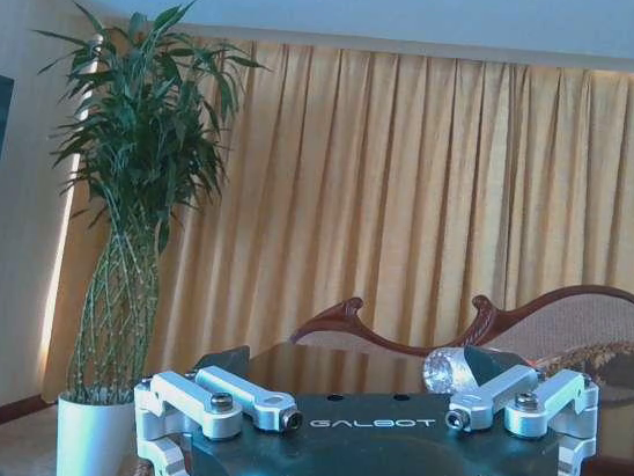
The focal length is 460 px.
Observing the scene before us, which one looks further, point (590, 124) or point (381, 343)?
point (590, 124)

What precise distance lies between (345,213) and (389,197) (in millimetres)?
267

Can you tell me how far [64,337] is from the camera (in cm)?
267.1

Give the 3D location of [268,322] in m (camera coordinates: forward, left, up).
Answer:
(2.601, 0.272, -0.482)

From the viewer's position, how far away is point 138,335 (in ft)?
6.883

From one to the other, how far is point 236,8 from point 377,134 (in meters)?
0.993

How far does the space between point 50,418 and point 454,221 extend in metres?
2.460

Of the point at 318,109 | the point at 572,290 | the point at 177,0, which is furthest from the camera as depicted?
the point at 318,109

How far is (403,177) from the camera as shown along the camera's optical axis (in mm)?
2592

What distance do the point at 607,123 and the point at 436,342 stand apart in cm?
158.6

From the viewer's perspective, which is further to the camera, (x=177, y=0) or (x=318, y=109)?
(x=318, y=109)

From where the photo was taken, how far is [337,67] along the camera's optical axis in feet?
8.901

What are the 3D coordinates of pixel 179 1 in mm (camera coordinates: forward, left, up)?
(2345, 691, 1194)

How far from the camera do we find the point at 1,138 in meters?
1.949

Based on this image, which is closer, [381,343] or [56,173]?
[381,343]

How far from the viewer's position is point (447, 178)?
2564 mm

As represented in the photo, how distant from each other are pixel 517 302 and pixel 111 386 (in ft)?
6.837

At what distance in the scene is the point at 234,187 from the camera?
2697 millimetres

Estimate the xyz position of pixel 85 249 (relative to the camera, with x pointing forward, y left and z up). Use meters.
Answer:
(2.714, 1.359, -0.069)

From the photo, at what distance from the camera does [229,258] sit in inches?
104.46

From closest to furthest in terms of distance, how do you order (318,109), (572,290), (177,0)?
(572,290), (177,0), (318,109)

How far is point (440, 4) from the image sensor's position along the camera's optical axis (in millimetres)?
2057

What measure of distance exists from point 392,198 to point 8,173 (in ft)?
6.507
